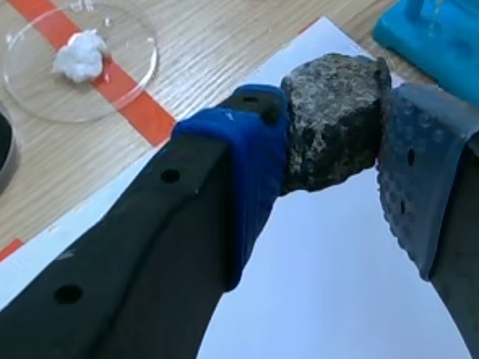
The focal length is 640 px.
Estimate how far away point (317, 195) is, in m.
0.33
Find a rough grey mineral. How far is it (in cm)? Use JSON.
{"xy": [333, 95], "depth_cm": 14.2}
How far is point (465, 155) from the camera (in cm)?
11.0
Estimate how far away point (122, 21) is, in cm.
39.4
